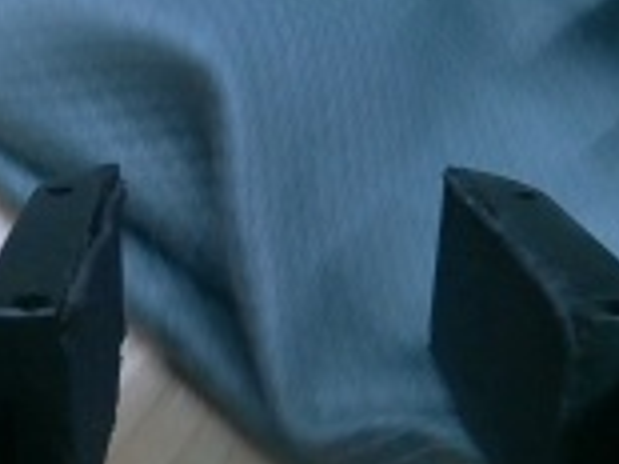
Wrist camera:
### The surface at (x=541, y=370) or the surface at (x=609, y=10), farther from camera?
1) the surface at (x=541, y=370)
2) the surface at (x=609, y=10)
2

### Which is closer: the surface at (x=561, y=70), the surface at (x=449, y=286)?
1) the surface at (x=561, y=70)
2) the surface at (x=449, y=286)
2

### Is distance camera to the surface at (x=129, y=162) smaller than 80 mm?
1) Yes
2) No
2

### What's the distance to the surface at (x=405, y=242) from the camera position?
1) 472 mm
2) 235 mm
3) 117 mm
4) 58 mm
3

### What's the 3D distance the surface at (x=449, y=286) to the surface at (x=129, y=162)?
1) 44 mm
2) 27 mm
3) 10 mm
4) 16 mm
1

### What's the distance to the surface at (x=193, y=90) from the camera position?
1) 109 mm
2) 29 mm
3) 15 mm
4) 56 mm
1

